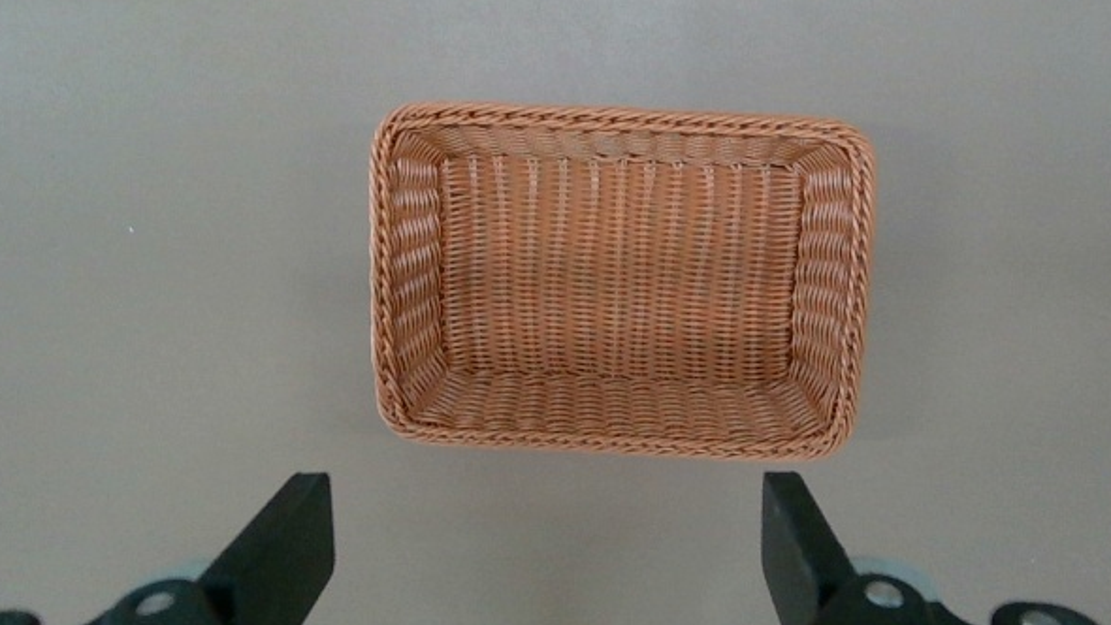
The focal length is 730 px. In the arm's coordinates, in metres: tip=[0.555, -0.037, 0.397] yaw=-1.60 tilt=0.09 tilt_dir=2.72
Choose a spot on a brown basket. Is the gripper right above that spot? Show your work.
Brown basket: at (603, 279)
Spot straight below the gripper: (599, 207)
Gap right in the picture ≈ 0.003 m
Gap up in the picture ≈ -0.056 m
Picture right, in the arm's axes = (cos(yaw), sin(yaw)) = (cos(-1.60), sin(-1.60)) = (-0.029, -1.000)
Picture up, in the arm's axes = (-sin(yaw), cos(yaw)) = (1.000, -0.029)
Move = gap right * picture right + gap up * picture up = 0.003 * (-0.029, -1.000) + (-0.056) * (1.000, -0.029) = (-0.056, -0.001) m
New position = tip + move = (0.555, -0.037) + (-0.056, -0.001) = (0.499, -0.038) m
Distance to move = sqrt((-0.056)^2 + (-0.001)^2) = 0.056 m
Lined up (within 0.02 m)? 0.056 >= 0.02, so no
